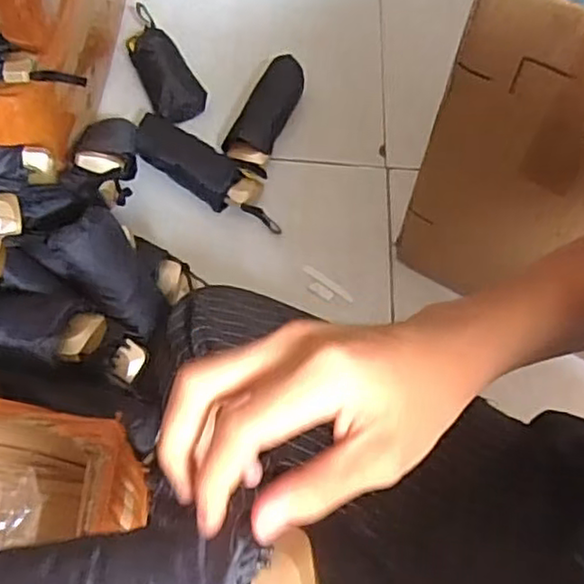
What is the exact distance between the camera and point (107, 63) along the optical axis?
0.951m

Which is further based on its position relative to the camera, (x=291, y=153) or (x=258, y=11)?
(x=258, y=11)

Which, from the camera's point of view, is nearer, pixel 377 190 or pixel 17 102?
pixel 17 102

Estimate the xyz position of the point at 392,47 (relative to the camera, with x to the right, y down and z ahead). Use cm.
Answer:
(14.8, -36.8, 99.1)

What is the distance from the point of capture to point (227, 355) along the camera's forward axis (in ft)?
0.831

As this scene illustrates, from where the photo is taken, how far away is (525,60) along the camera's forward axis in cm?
49.4

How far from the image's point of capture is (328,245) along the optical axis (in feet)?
2.478

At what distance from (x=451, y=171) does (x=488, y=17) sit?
0.157 metres

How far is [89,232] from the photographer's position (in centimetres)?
55.8

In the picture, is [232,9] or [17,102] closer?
[17,102]

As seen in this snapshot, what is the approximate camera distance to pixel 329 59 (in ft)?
3.170

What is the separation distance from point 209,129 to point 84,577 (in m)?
0.658

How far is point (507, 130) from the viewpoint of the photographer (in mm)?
549

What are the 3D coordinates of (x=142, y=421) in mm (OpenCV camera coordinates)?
(-123, 105, 527)

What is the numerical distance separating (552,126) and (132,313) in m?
0.383

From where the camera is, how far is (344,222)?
776 millimetres

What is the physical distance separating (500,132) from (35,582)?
47.6 cm

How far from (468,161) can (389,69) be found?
16.89 inches

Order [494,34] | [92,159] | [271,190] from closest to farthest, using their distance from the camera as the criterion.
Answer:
[494,34] → [92,159] → [271,190]

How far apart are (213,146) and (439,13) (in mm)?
449

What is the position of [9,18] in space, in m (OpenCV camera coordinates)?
(-0.262, -0.253, 0.589)

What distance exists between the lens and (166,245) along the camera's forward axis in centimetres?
71.6

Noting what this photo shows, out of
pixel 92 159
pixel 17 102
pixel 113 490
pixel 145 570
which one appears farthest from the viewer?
pixel 92 159
